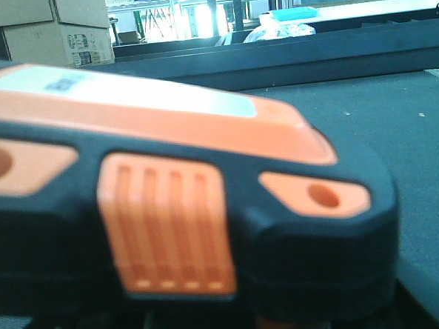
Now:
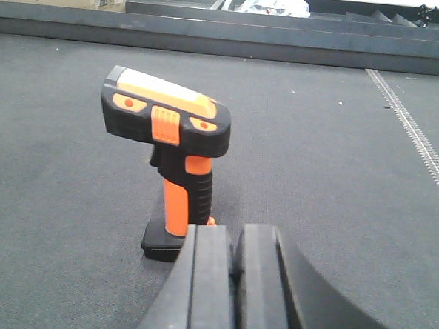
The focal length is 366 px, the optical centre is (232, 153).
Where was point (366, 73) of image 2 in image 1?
[429, 74]
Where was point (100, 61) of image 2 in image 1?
hidden
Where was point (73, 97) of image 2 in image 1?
hidden
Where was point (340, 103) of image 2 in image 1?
[422, 114]
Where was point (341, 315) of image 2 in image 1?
on the gripper
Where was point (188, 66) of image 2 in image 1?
hidden
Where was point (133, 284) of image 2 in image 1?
out of view
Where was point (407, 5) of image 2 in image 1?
[420, 8]
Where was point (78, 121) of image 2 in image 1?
hidden
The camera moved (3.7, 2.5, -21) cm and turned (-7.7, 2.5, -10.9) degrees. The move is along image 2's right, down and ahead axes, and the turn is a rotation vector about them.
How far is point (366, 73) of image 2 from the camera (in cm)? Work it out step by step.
In image 1: (429, 74)
Lens distortion: small
Corrected for the turn = (429, 74) rotated by (7.7, -2.5, 10.9) degrees = (431, 62)
Parallax in x = 431 - 366 = 65 px
Pixels from centre = 431 - 232 = 199 px
Depth = (focal length * move right - pixels from centre * move ahead) / parallax = (366 * 3.7 - 199 * (-21)) / 65 = (1354.2 - (-4179)) / 65 = 5533.2 / 65 = 85.1 cm
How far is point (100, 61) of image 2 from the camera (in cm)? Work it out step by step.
In image 1: hidden, so can't triangulate
Depth by eye ≈ 82.3 cm
